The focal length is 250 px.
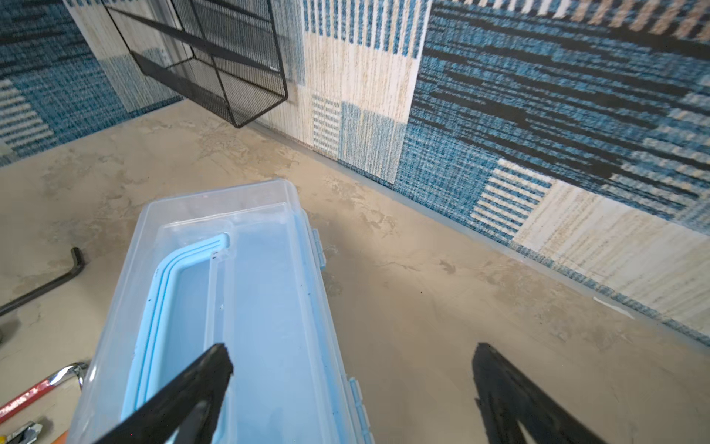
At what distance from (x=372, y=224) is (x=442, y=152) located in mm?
150

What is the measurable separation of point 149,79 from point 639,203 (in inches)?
37.67

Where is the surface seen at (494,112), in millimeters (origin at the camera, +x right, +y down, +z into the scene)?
(183, -126, 317)

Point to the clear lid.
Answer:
(261,307)

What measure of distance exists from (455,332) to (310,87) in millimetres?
443

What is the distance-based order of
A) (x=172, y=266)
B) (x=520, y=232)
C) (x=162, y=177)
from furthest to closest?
(x=162, y=177)
(x=520, y=232)
(x=172, y=266)

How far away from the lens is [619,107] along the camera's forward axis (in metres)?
0.251

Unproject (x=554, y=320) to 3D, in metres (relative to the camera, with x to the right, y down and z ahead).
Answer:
(0.247, 0.115, 0.303)

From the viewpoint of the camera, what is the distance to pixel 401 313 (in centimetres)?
30.2

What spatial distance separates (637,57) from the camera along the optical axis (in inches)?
9.00

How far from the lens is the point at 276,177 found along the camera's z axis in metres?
0.458

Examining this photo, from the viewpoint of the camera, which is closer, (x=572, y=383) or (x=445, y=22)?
(x=572, y=383)

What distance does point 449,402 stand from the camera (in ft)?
0.806

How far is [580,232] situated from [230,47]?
69.1 centimetres

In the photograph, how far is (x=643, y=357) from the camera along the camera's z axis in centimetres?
28.0

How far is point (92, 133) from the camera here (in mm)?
586

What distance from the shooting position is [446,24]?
30.0 centimetres

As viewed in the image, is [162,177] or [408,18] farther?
[162,177]
